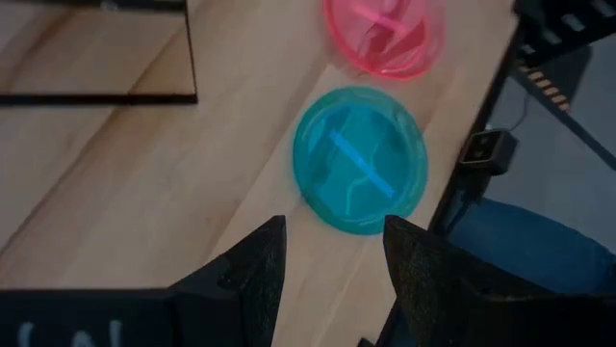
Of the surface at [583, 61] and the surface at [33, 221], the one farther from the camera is the surface at [583, 61].
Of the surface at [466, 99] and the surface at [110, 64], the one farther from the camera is the surface at [466, 99].
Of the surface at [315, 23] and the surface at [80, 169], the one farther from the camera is the surface at [315, 23].
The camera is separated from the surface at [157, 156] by 11 in.
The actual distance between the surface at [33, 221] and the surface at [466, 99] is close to 18 in.
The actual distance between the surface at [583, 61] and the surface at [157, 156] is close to 95 in.
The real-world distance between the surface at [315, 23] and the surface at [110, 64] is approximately 8 in.
